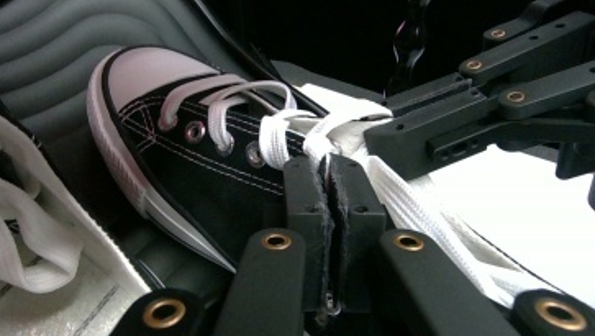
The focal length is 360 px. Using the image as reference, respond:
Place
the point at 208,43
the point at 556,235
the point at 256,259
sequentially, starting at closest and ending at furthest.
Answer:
1. the point at 256,259
2. the point at 208,43
3. the point at 556,235

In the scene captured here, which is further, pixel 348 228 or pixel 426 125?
pixel 426 125

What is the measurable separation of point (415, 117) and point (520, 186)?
1.100ft

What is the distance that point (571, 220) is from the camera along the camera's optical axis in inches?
13.97

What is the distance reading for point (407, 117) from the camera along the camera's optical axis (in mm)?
126

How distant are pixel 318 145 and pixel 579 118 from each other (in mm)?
79

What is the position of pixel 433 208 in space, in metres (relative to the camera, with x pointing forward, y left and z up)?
(0.111, -0.042, -0.013)

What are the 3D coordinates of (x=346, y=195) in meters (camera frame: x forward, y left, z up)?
(0.082, -0.011, -0.006)

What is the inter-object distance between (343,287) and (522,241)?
12.87 inches

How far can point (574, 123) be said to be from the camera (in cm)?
10.7

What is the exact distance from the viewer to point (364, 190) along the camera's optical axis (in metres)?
0.08

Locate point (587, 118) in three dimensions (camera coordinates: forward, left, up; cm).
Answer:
(10.6, -8.5, 1.5)

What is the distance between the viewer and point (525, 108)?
0.11m

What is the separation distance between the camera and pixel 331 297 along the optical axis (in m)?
0.08

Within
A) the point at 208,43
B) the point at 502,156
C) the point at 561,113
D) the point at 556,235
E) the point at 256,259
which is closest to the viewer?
the point at 256,259

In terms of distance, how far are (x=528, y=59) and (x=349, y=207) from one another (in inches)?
4.15

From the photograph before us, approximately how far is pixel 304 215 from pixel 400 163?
58 mm

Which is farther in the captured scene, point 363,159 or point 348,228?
point 363,159

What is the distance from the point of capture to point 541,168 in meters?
0.41

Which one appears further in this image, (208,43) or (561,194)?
(561,194)

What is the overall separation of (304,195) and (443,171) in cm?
36.4

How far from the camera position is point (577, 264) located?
31.9cm

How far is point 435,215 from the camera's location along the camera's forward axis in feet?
0.36
